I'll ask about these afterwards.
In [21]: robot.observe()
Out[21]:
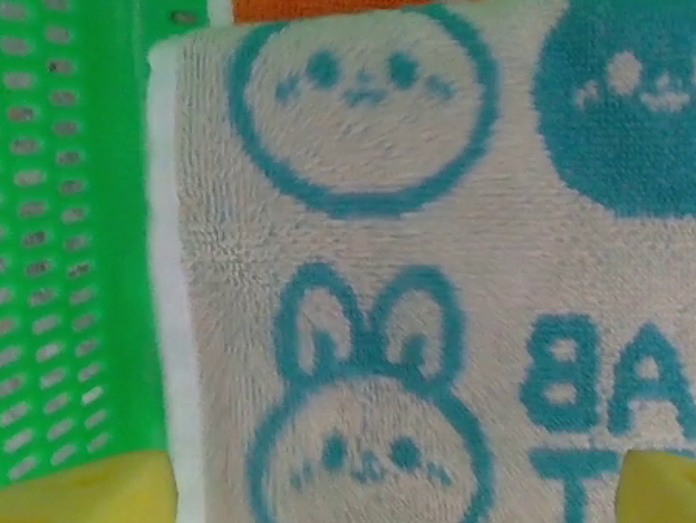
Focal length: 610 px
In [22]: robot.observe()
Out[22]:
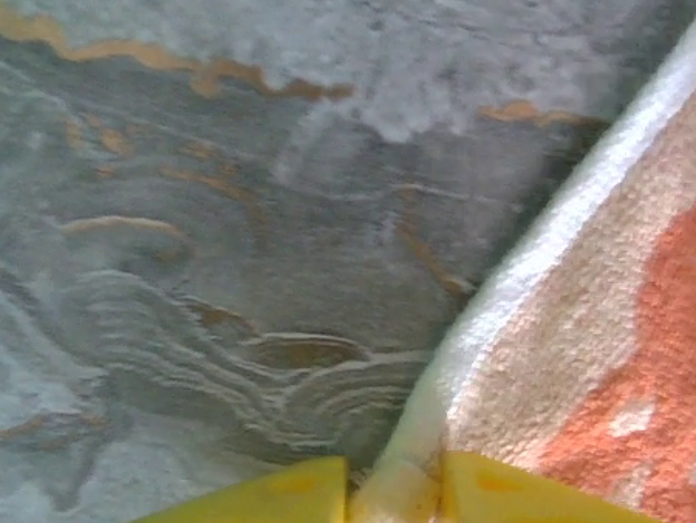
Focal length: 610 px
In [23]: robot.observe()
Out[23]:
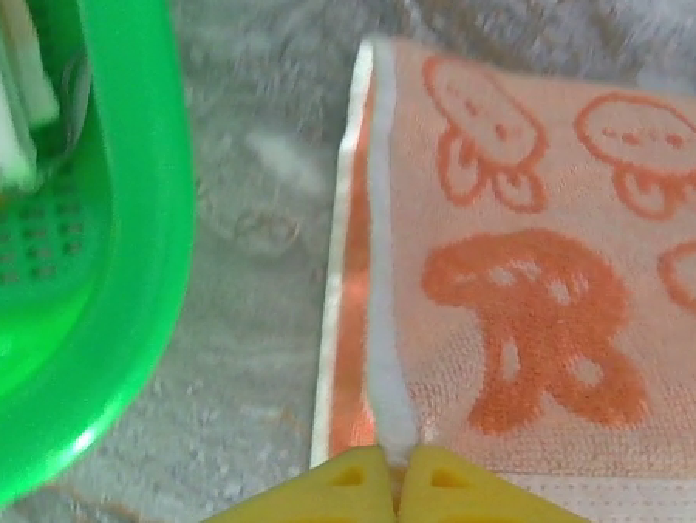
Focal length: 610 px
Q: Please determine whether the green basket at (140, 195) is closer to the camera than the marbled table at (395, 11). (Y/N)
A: Y.
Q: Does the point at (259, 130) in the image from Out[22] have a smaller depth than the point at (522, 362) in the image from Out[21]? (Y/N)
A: Y.
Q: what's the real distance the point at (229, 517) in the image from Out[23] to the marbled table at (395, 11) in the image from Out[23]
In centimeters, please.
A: 20.0 centimeters.
